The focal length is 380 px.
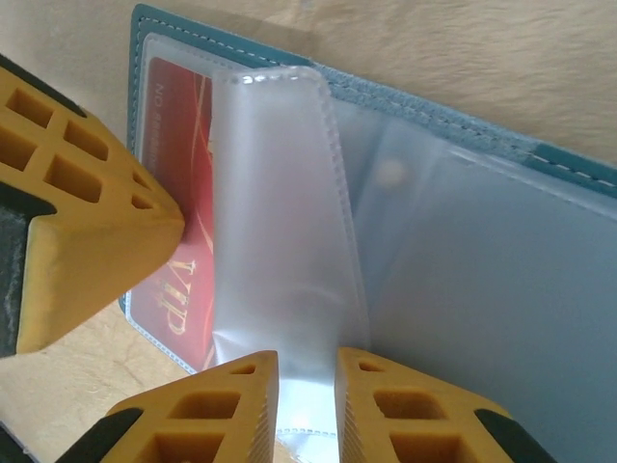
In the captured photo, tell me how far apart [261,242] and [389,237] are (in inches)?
1.17

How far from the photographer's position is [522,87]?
0.064 m

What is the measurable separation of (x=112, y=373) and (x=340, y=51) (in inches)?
6.56

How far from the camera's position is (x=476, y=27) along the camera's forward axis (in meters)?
0.065

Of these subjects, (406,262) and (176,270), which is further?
(176,270)

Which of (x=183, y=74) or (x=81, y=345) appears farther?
(x=81, y=345)

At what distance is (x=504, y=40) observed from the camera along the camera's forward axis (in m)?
0.063

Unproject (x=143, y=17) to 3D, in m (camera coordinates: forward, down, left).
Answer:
(0.101, -0.057, 0.044)

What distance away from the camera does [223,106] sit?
0.085 meters

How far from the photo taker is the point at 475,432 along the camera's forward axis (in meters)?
0.058

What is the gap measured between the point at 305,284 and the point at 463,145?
0.151ft

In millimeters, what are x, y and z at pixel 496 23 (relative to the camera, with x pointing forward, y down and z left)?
(63, -34, -32)

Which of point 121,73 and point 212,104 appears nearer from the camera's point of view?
point 212,104

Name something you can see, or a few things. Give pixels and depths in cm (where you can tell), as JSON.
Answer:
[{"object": "red credit card", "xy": [177, 183], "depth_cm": 10.6}, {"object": "clear pocket leaf", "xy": [283, 203]}]

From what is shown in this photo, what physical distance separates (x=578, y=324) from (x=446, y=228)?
0.094 ft

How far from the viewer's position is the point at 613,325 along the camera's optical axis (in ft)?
0.216

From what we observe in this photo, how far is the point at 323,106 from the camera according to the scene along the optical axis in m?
0.079

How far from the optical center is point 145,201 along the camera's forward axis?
0.287 ft
